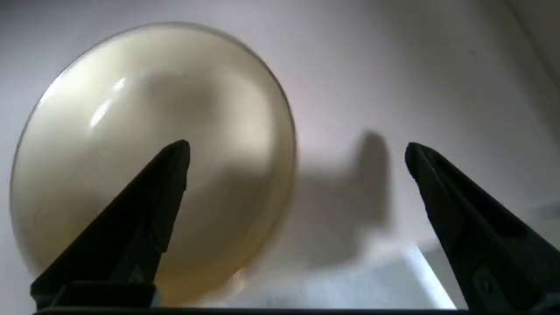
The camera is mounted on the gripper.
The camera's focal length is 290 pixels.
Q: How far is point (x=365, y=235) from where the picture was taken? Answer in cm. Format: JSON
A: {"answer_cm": 14.8}
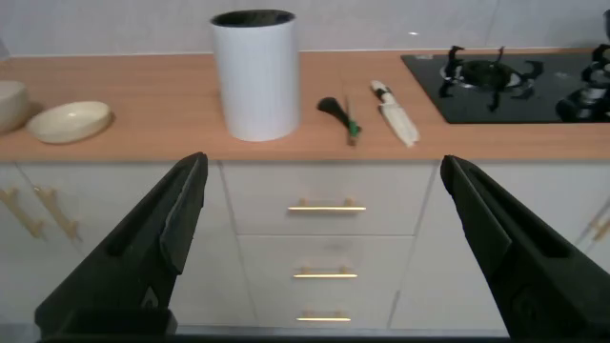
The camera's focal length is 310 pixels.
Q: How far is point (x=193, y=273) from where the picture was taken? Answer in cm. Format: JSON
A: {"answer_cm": 76.1}
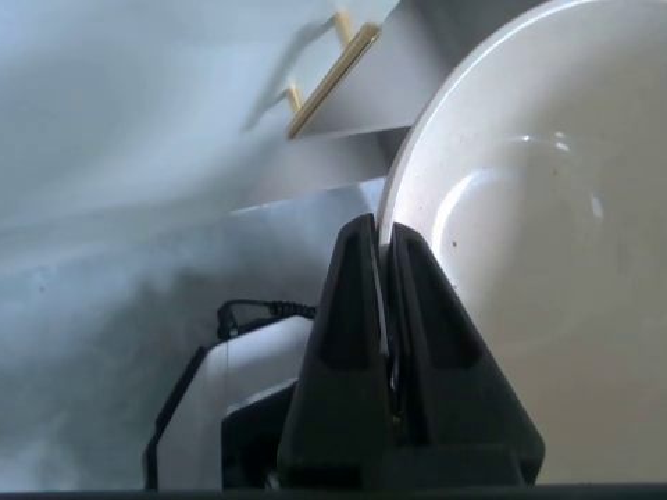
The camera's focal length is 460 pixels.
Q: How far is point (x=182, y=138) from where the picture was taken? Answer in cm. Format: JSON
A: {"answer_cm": 36.6}
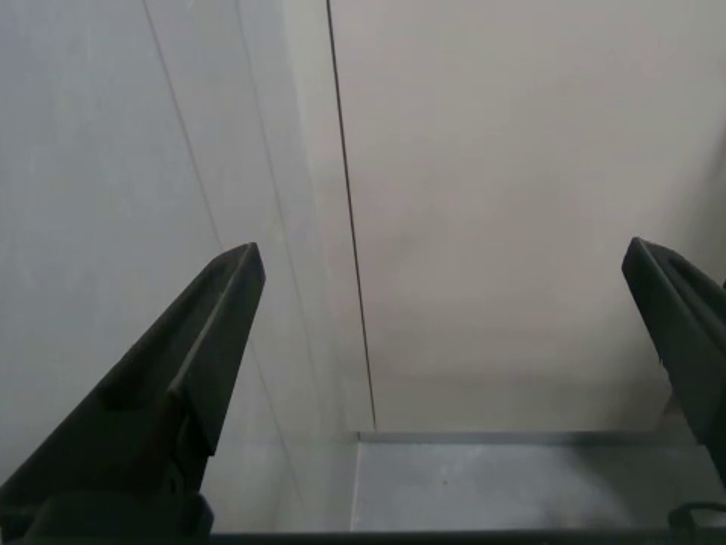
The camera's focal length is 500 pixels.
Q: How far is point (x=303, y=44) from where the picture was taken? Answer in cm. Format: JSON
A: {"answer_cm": 35.8}
